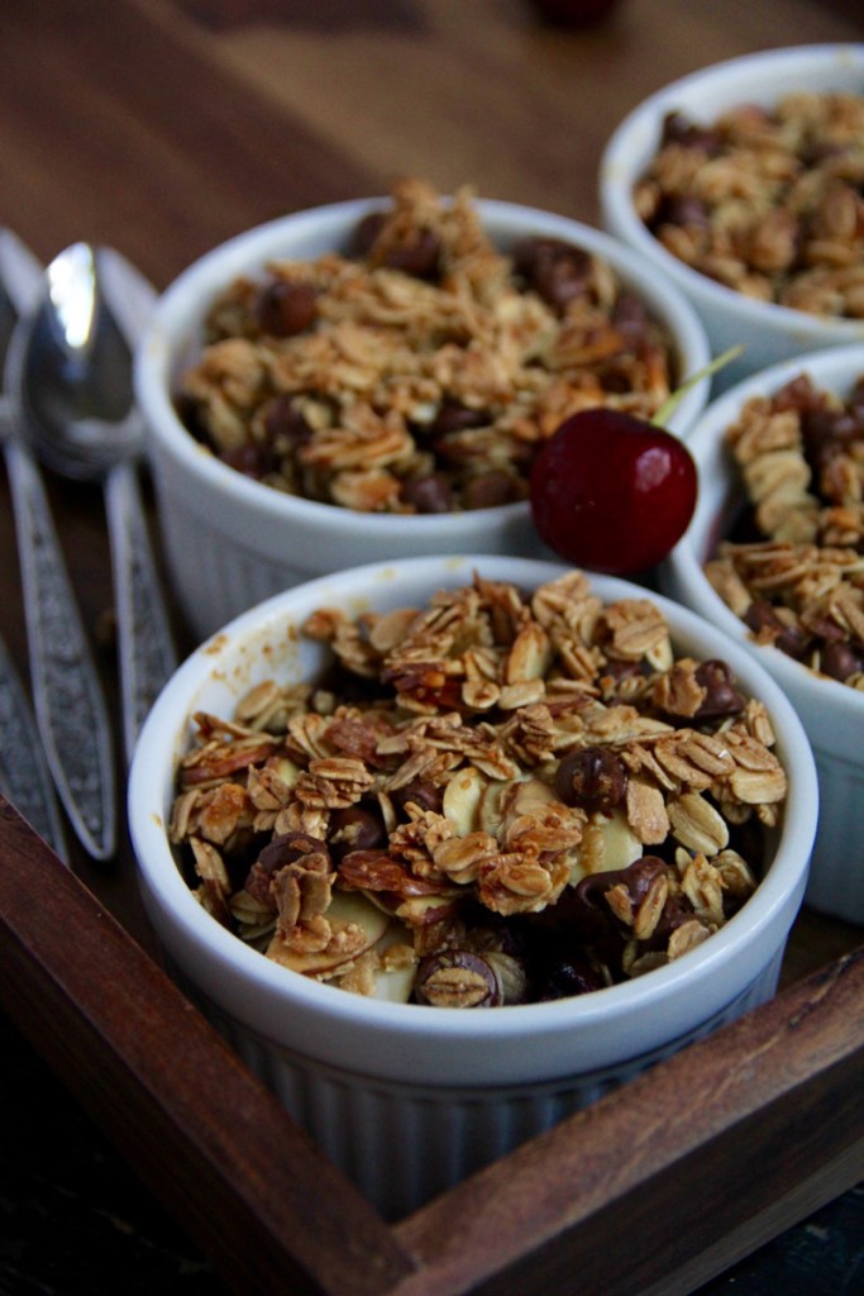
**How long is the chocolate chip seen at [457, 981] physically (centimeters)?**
I'd say 1.0cm.

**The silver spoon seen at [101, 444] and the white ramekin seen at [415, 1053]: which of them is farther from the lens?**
The silver spoon is deeper.

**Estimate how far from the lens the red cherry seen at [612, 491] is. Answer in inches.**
It's roughly 14.0in from the lens.

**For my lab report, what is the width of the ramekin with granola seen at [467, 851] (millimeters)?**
Best guess: 88mm.

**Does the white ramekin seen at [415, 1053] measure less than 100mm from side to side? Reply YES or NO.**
YES

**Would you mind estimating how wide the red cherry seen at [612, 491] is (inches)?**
I'd say 0.9in.

